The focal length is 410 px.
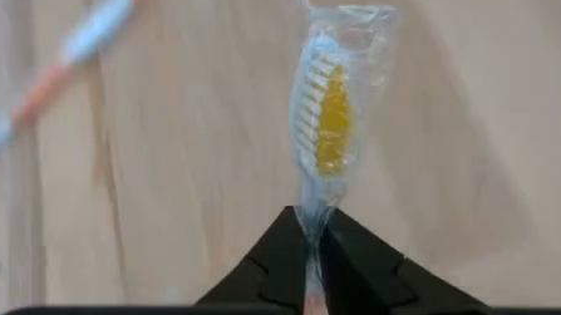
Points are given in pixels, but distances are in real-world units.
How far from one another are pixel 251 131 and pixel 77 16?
15.7cm

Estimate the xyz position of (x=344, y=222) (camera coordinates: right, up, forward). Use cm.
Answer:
(1.5, -1.5, 9.4)

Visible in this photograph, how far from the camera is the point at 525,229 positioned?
0.169 meters

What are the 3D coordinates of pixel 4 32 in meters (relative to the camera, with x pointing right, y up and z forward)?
(-0.197, 0.090, 0.280)

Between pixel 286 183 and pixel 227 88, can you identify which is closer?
pixel 286 183

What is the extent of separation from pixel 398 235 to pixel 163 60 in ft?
0.536

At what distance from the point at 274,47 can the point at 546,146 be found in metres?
0.139

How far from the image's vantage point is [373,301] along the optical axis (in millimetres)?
63

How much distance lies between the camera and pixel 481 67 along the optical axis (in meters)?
0.193

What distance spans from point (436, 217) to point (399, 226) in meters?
0.016

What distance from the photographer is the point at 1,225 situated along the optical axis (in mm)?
230

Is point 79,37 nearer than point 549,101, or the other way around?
point 549,101

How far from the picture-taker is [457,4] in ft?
0.676

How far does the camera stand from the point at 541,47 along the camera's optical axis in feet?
0.623

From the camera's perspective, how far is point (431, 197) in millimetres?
181

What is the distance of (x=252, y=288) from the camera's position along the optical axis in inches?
2.48

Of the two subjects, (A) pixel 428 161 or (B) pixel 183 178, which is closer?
(A) pixel 428 161

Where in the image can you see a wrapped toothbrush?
[330, 113]
